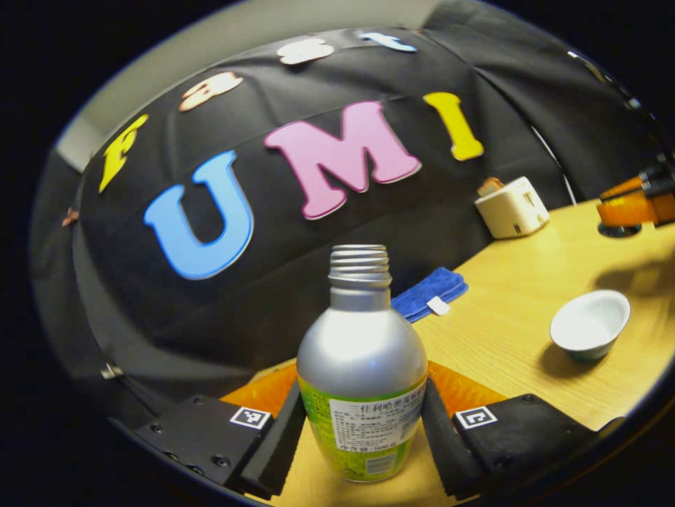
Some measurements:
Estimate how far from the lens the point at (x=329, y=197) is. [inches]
19.7 in
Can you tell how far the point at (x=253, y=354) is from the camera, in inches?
20.1 in
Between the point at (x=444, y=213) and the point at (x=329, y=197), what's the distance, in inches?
12.3 in
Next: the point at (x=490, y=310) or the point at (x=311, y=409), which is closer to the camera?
the point at (x=311, y=409)
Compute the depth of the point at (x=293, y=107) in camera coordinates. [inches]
18.9 in
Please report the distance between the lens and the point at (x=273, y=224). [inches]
19.5 in
